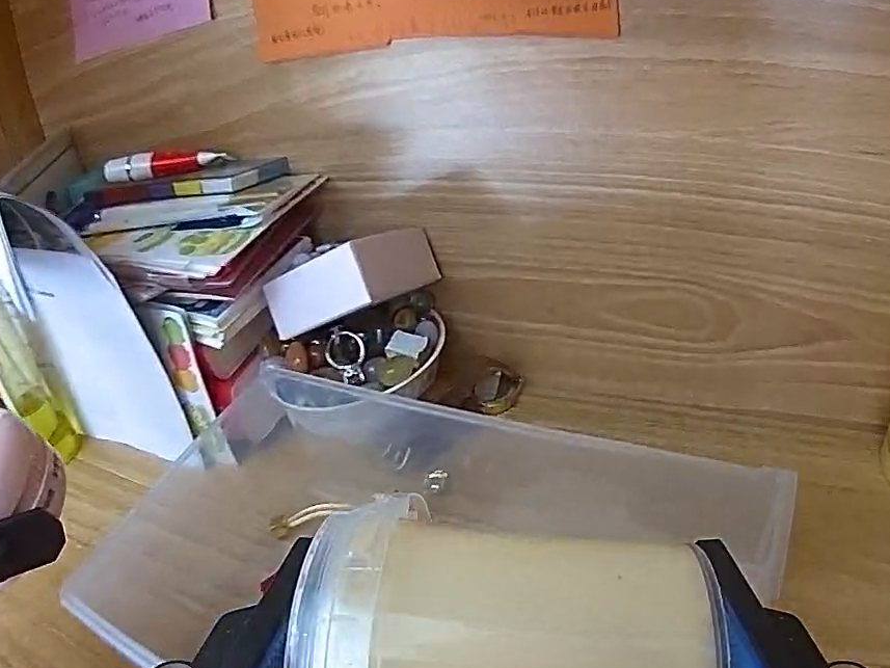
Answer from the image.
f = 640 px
Question: Verify: width of the box seen at (350, 275) > 0.02 m?
Answer: Yes.

Question: What depth does the camera see the box seen at (350, 275) at, in m?
Answer: 0.311

Question: longest dimension the box seen at (350, 275)
Answer in m.
Answer: 0.098

